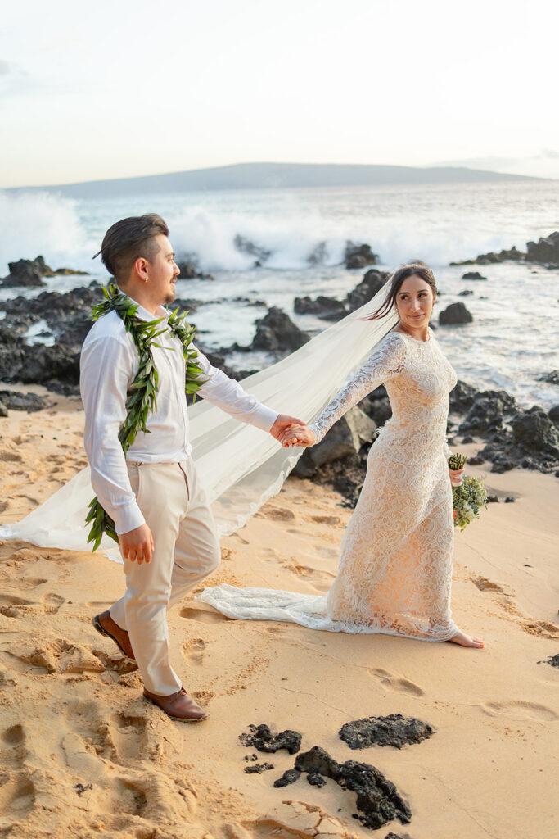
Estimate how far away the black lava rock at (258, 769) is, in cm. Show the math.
Opposite edges: (244, 769), (273, 766)
True size: about 12.3 cm
Apparent size = sqrt((273 - 244)^2 + (769 - 766)^2) = 29 px
Focal length: about 720 px
Depth = focal length * true size / apparent size = 720 * 12.3 / 29 = 305.4 cm
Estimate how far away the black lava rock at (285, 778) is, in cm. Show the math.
Opposite edges: (275, 787), (296, 769)
True size: about 11.3 cm
Apparent size = sqrt((296 - 275)^2 + (787 - 769)^2) = 28 px
Depth = focal length * true size / apparent size = 720 * 11.3 / 28 = 290.6 cm
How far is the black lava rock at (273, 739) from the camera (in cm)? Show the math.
Opposite edges: (241, 734), (300, 747)
True size: about 26.9 cm
Apparent size = sqrt((300 - 241)^2 + (747 - 734)^2) = 60 px
Depth = focal length * true size / apparent size = 720 * 26.9 / 60 = 322.8 cm
